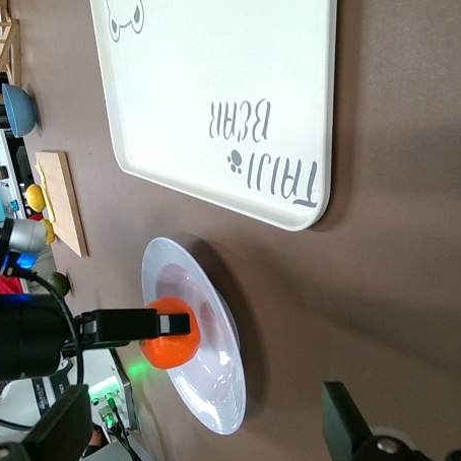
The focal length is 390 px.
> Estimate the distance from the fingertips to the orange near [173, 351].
Approx. 0.27 meters
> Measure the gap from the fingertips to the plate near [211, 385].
Approx. 0.30 meters
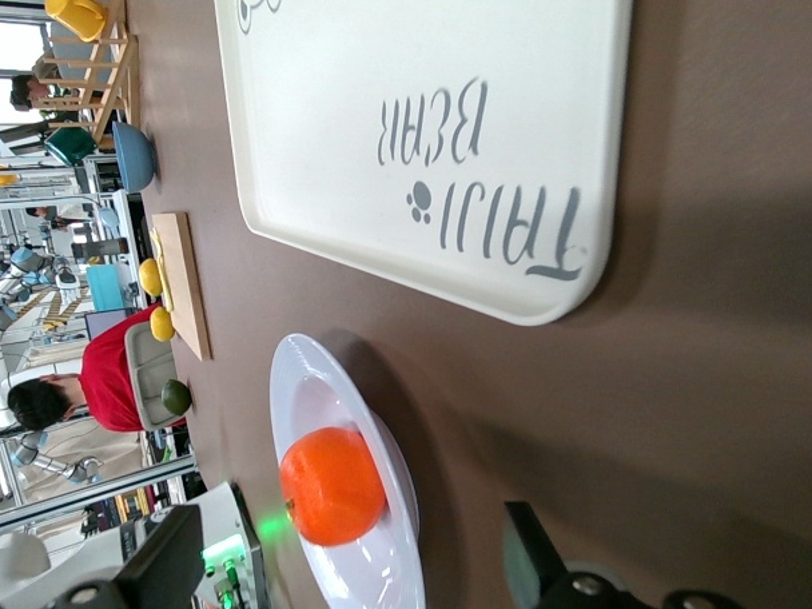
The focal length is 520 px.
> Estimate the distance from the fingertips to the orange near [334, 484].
Approx. 0.15 meters
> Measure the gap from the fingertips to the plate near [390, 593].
Approx. 0.20 meters
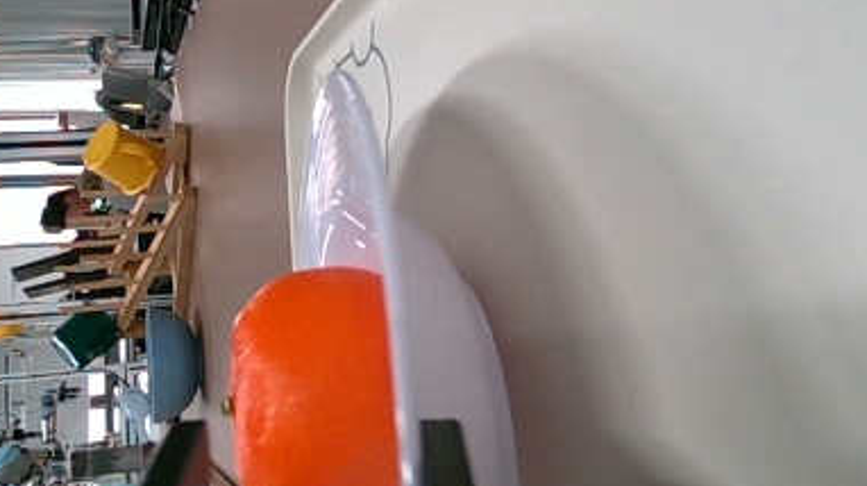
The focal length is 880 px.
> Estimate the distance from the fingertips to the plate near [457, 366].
Approx. 0.04 meters
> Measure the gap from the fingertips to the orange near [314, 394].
Approx. 0.04 meters
